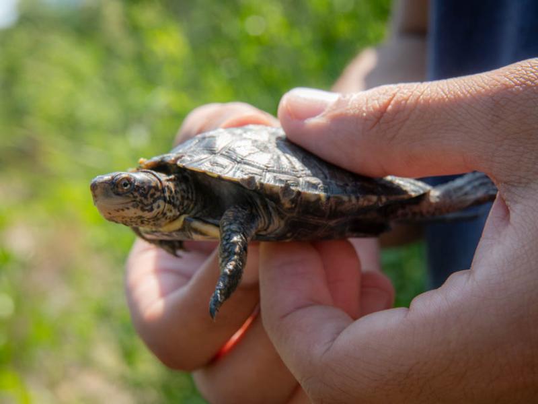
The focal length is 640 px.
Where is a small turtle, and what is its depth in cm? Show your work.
Position in the image: (265, 196)
Edge pixels: (94, 196), (494, 196)
Span in pixels = 494 - 94 = 400 px
Actual span ≈ 10.3 cm
Distance from the camera = focal length × actual span / span in pixels = 640 × 10.3 / 400 = 16.5 cm
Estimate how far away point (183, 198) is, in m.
0.171
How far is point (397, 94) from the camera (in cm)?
14.8
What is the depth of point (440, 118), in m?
0.139
